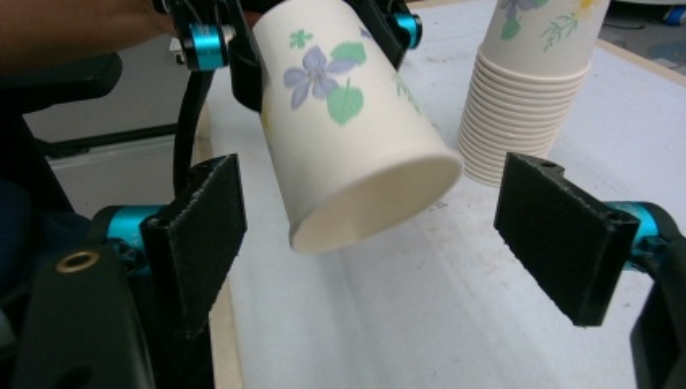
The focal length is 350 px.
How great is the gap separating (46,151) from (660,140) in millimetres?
1712

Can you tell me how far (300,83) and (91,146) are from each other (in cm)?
157.4

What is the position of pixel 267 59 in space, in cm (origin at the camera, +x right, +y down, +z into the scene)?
(-2.8, -5.1, 13.2)

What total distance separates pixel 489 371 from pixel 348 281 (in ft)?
0.307

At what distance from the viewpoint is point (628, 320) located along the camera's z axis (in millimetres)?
203

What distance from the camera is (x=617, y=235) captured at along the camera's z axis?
0.069m

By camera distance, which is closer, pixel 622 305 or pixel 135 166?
pixel 622 305

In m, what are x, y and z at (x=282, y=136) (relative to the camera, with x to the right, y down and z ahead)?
(-0.021, -0.020, 0.123)

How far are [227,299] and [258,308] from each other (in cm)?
2.2

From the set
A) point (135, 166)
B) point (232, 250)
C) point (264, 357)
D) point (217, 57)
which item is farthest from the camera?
point (135, 166)

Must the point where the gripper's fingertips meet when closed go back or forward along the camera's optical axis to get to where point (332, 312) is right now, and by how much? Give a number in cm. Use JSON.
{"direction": "forward", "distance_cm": 10.1}

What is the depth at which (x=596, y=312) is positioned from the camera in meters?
0.076

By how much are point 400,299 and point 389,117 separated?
141mm

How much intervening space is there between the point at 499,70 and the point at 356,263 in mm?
158

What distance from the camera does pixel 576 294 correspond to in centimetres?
7.8

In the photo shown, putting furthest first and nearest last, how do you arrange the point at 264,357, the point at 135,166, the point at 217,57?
the point at 135,166 → the point at 264,357 → the point at 217,57

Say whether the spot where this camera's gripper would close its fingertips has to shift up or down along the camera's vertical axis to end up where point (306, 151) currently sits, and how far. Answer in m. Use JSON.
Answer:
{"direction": "up", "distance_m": 0.020}

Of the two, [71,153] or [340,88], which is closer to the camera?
[340,88]

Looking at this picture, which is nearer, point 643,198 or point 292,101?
point 292,101

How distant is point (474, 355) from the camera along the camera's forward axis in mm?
192

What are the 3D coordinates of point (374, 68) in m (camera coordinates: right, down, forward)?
(0.011, -0.043, 0.121)

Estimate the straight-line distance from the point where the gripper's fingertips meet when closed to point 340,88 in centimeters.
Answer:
4.2

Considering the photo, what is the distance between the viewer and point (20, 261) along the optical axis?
0.866ft

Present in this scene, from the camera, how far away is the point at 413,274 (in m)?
0.229

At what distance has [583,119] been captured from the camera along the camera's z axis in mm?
348

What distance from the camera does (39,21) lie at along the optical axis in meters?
0.263

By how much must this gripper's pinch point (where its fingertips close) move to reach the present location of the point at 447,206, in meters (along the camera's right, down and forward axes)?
(0.072, 0.003, 0.158)
